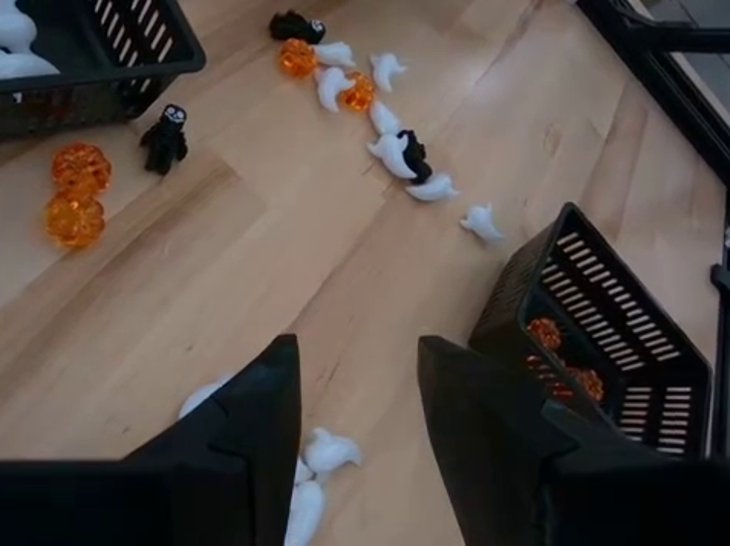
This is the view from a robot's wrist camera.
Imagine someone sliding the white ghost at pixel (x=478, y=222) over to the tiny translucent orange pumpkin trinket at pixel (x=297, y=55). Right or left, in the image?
Left
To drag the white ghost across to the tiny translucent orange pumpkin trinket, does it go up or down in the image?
Up
